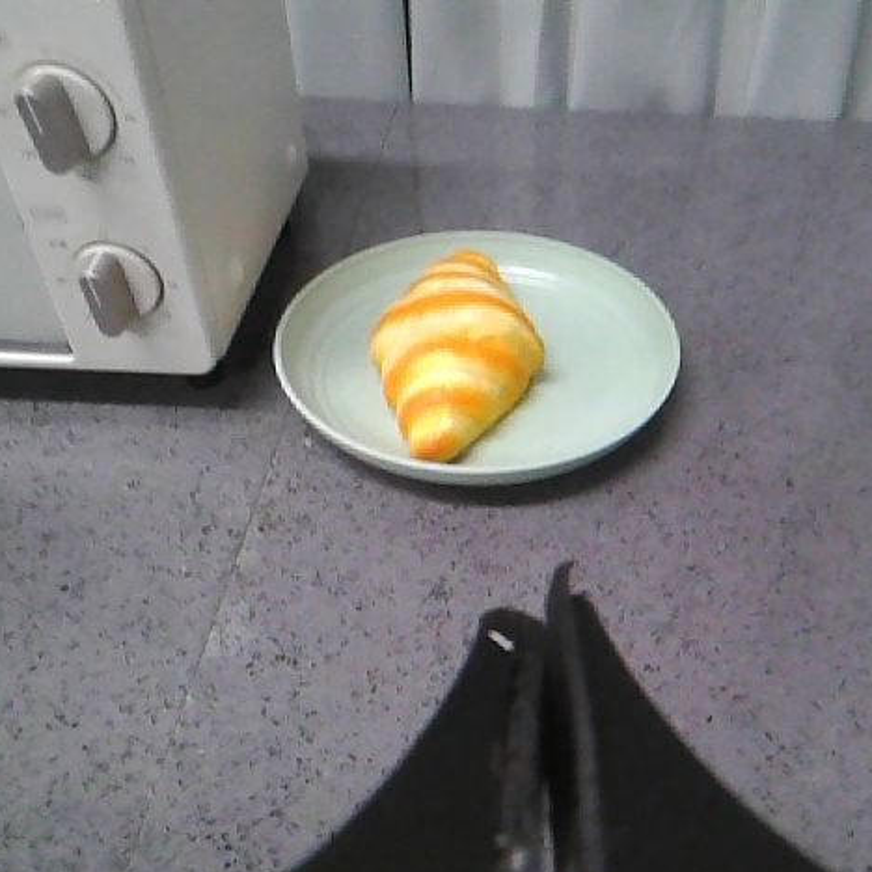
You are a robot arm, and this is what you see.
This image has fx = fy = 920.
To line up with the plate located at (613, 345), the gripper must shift right.
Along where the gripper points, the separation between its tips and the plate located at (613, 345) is 36.4 cm.
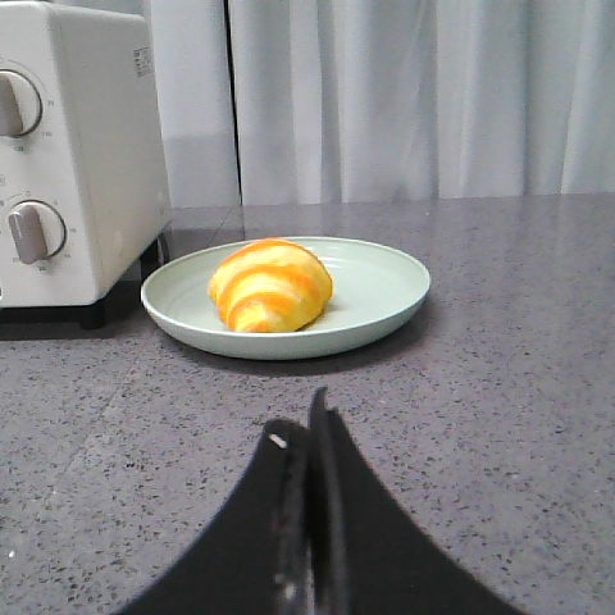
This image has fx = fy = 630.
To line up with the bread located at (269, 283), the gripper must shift left.
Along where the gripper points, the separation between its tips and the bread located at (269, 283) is 27.3 cm.
